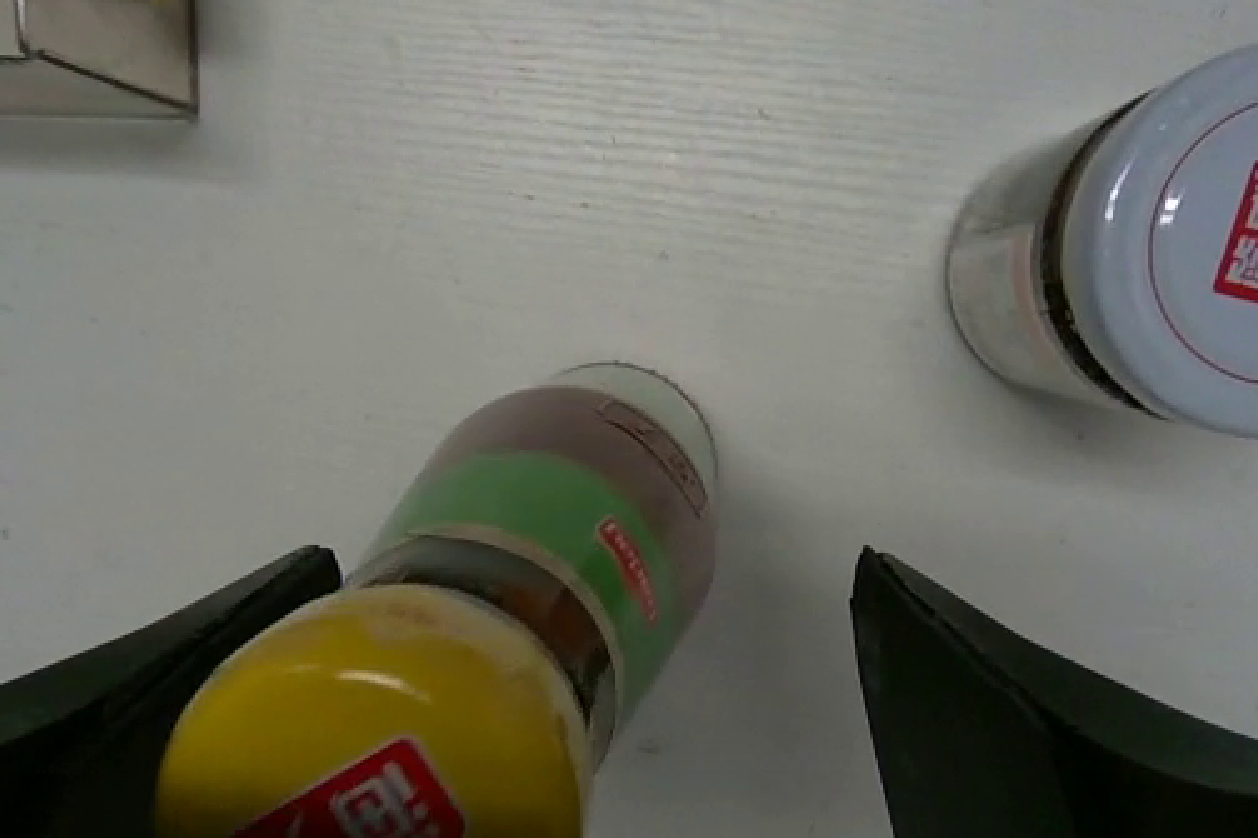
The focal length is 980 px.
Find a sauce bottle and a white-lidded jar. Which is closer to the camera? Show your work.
Sauce bottle: pixel (376, 776), depth ≈ 7.5 cm
White-lidded jar: pixel (1211, 261), depth ≈ 14.8 cm
Depths: 7.5 < 14.8
Closer to the camera: sauce bottle
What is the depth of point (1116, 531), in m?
0.249
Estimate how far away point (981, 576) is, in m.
0.253
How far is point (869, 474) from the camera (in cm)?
25.2
